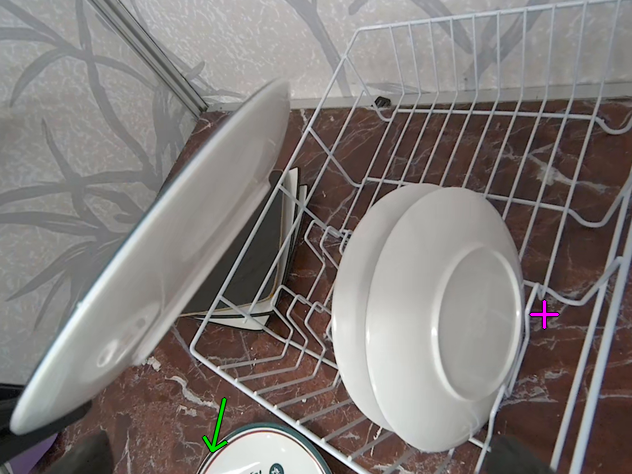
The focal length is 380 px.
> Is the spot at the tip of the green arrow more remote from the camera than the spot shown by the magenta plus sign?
yes
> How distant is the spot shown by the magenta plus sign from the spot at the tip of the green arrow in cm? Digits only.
40.2
